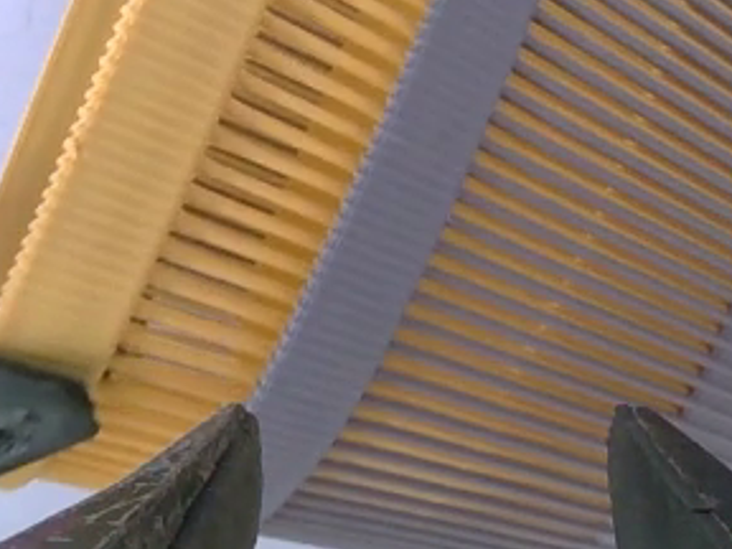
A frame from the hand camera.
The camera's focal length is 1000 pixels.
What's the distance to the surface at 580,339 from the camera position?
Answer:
20.7 cm
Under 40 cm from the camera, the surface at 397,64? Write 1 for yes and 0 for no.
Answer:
1
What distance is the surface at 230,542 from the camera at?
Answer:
12.7 cm
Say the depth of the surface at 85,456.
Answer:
18.6 cm
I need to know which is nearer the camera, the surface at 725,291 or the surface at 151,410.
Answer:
The surface at 151,410
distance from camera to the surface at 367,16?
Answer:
17.7 cm
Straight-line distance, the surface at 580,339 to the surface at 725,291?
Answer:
4.0 cm
